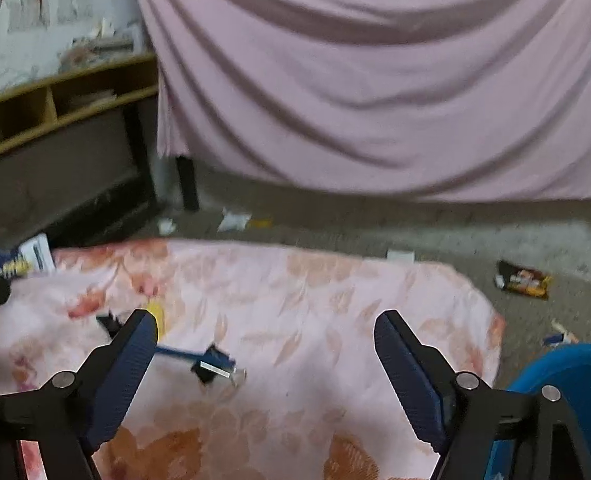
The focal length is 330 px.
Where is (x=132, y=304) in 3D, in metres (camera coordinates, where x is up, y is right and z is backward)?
(-0.055, -0.131, -0.238)

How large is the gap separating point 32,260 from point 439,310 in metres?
0.38

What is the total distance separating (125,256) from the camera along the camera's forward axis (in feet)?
0.93

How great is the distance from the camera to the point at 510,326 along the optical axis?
0.75 meters

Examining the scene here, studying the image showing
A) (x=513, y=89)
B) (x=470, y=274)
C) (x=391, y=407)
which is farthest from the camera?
(x=470, y=274)

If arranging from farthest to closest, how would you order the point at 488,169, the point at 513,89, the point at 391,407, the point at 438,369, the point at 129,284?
1. the point at 488,169
2. the point at 513,89
3. the point at 129,284
4. the point at 391,407
5. the point at 438,369

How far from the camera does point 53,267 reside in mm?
278

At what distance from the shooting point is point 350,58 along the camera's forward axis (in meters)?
0.78

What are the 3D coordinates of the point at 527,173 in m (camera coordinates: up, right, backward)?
(0.170, 0.646, -0.717)

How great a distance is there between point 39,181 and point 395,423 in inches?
51.09

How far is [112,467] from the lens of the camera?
4.57 inches

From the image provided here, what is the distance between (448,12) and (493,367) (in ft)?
2.65

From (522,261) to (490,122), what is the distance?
0.52 meters

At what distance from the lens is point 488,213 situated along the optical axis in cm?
90.8

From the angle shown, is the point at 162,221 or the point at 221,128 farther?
the point at 162,221

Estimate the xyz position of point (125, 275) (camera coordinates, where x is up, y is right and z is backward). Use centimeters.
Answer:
(-3.4, -15.2, -26.5)

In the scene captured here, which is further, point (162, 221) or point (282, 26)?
point (162, 221)

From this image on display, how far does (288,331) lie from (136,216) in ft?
4.36

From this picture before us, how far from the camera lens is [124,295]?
0.813ft

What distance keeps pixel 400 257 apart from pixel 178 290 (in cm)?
89.6

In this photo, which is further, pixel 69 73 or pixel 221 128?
pixel 221 128

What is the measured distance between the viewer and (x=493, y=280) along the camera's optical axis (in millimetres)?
907

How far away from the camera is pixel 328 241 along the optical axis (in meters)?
1.13
